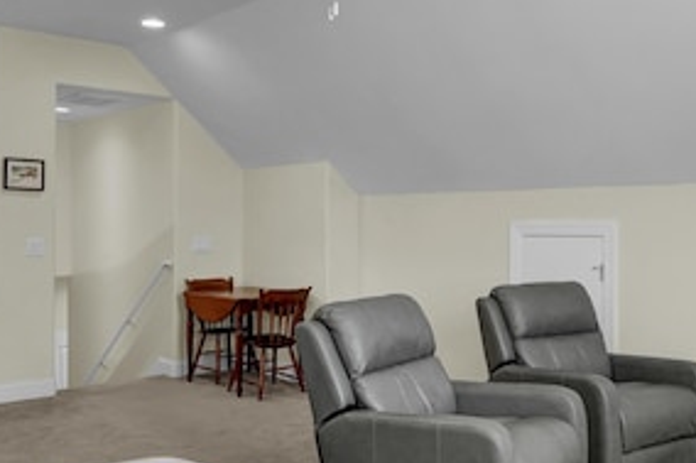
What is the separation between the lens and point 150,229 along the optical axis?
659 cm

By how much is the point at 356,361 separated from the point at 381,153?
270 cm

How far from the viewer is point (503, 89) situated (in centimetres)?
423

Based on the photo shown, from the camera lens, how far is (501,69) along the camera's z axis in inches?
162

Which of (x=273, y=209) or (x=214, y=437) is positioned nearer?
(x=214, y=437)

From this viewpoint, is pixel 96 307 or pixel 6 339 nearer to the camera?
pixel 6 339

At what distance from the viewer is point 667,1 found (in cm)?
327

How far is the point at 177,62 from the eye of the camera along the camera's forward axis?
583 centimetres

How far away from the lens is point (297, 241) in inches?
239

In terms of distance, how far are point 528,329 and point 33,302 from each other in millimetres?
3448

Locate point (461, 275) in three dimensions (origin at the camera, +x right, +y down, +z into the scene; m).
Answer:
(0.74, 0.28, 5.22)

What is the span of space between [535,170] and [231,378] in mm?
2689

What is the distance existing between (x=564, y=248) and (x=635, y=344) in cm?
67

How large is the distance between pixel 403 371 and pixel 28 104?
3.67 metres

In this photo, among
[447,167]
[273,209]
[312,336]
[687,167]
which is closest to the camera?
[312,336]

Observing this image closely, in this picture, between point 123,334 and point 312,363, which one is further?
point 123,334

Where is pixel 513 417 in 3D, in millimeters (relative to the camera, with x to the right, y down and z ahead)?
(623, 699, 3029)

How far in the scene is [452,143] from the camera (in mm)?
4857

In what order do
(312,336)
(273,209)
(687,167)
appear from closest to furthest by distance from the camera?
1. (312,336)
2. (687,167)
3. (273,209)

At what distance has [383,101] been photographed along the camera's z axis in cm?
490

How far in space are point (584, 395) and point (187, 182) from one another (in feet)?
13.0

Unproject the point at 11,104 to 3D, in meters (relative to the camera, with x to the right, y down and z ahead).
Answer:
(-2.22, -0.84, 5.43)

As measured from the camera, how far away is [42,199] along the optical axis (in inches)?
219
